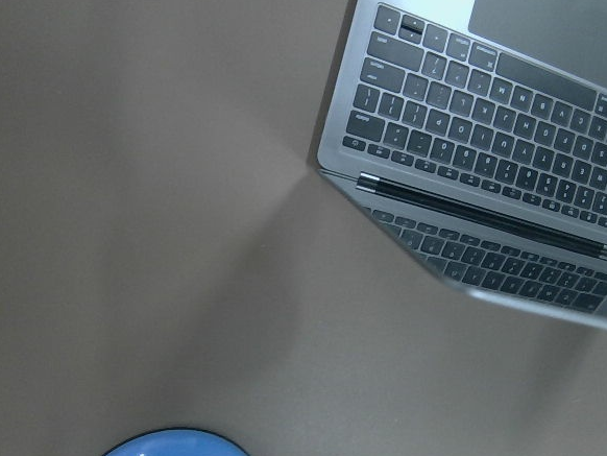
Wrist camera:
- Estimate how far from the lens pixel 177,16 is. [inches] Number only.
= 12.4
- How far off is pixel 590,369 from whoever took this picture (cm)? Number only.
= 41.5
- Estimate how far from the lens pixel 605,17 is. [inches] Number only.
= 15.0
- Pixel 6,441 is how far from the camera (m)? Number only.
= 0.313
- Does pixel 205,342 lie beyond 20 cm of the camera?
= yes
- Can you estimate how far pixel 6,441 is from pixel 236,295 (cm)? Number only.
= 17.2
